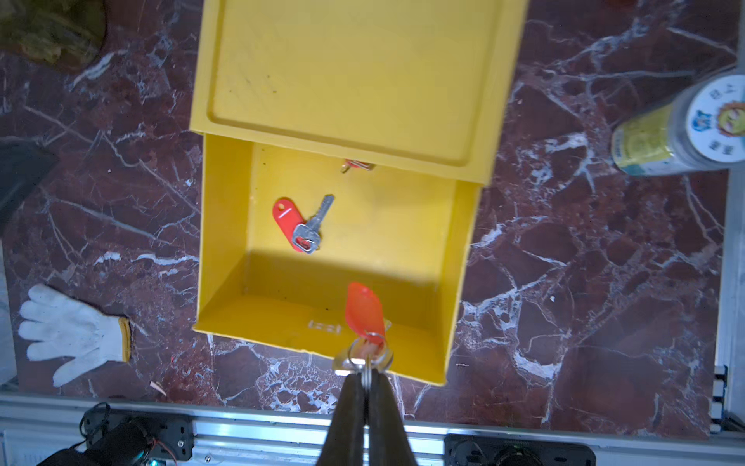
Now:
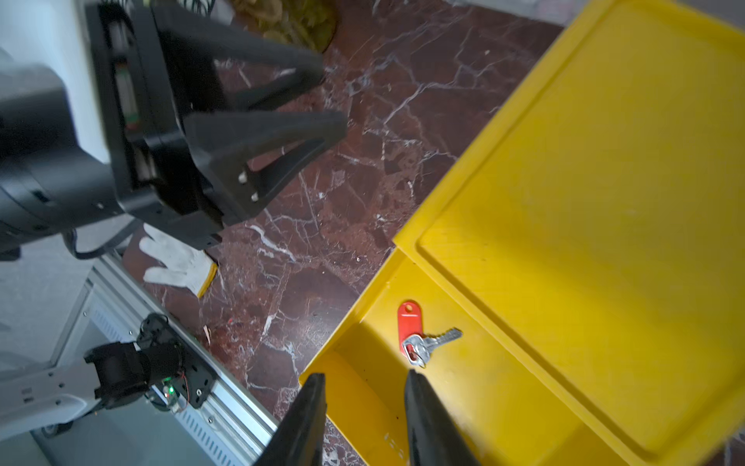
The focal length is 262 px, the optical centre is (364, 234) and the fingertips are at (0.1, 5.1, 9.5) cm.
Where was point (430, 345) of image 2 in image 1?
[314, 225]
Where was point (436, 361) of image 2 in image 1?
[327, 235]
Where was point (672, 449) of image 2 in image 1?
[473, 142]
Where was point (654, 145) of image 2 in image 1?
out of view
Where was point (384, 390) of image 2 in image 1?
[303, 295]
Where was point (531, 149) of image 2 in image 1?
out of view
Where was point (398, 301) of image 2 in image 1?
[270, 208]
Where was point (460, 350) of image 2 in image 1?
[341, 212]
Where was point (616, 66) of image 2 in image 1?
out of view
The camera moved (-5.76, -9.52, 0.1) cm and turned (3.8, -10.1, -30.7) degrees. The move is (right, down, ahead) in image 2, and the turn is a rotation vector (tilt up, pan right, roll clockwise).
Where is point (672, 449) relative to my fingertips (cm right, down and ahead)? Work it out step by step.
Match in image 1: (473, 142)
Lens distortion: small, but non-square pixels can throw off triangulation
Depth by eye ~ 13.2 cm
Right of the camera ~ 15.6 cm
Down from the camera ~ 10.1 cm
Offset = (right, down, depth) - fingertips = (15.6, 10.1, 13.2) - (0.1, 5.1, 9.5) = (15.5, 5.0, 3.7) cm
Would closing now pinch that exact spot? no
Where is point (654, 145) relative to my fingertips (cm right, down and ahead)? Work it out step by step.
Match in image 1: out of view, so can't triangulate
Depth by eye ~ 14.6 cm
Right of the camera ~ 16.2 cm
Down from the camera ~ -4.6 cm
Offset = (right, down, depth) - fingertips = (16.2, -4.6, 14.6) - (0.1, 5.1, 9.5) = (16.1, -9.7, 5.1) cm
Would closing now pinch that exact spot? no
